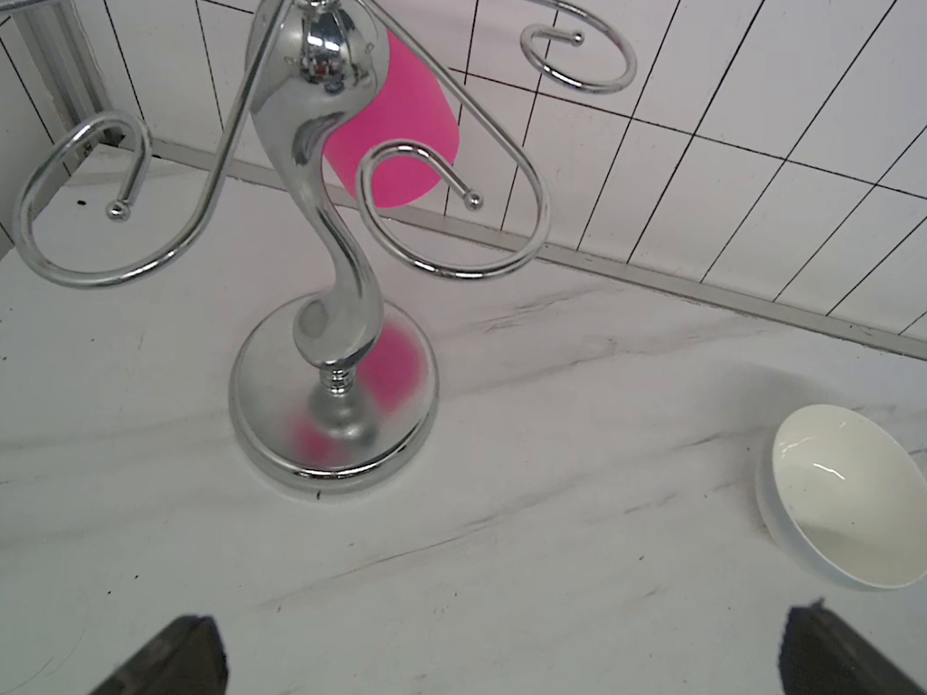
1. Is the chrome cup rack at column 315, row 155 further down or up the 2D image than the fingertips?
up
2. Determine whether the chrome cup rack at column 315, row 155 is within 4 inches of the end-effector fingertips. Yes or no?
no
